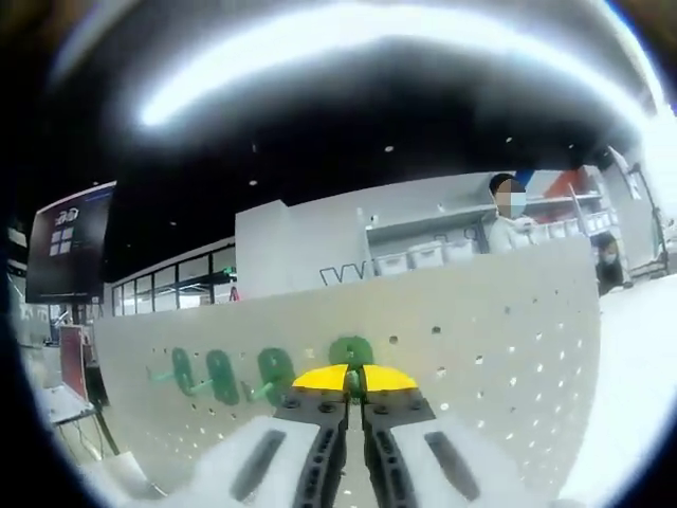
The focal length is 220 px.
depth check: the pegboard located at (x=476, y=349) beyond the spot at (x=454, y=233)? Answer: No.
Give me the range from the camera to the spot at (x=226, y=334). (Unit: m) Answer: Around 0.137 m.
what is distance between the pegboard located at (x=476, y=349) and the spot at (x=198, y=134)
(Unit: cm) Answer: Around 241.2 cm.
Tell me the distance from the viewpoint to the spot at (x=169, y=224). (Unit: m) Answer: Around 2.641 m.
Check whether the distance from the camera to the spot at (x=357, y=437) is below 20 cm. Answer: Yes.
